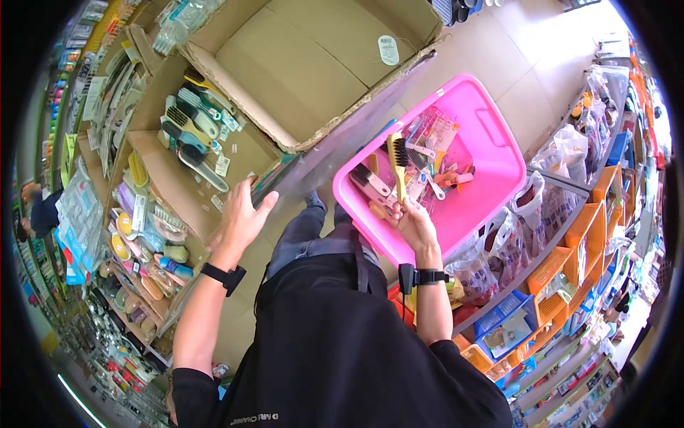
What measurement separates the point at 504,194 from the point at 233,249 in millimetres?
813

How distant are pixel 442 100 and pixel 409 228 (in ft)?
1.714

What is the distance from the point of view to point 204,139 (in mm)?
486

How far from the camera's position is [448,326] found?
14.86 inches

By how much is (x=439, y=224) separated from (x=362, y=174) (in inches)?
13.06

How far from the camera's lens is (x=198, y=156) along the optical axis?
1.572 feet

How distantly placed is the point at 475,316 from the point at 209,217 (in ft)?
3.329

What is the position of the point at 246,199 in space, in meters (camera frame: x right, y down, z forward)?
(-0.186, -0.023, 0.383)

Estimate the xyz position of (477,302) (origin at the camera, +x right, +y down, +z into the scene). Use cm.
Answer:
(87.1, 59.8, 116.0)

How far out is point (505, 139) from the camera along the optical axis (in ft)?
1.669

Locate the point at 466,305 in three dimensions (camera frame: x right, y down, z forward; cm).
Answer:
(78.3, 61.3, 117.2)

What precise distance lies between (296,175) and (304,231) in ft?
0.897

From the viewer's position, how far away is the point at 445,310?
0.394m

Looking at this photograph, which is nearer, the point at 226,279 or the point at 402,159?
the point at 226,279

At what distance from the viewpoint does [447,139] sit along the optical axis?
2.344 feet

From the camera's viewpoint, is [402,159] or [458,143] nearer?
[402,159]

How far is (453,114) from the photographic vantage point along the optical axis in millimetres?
681

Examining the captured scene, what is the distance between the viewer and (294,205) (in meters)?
1.117

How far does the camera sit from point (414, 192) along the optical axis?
2.487ft

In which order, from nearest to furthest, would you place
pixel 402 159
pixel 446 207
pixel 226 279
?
pixel 226 279 < pixel 402 159 < pixel 446 207

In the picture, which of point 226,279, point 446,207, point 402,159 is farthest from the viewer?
point 446,207

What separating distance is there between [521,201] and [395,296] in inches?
36.31
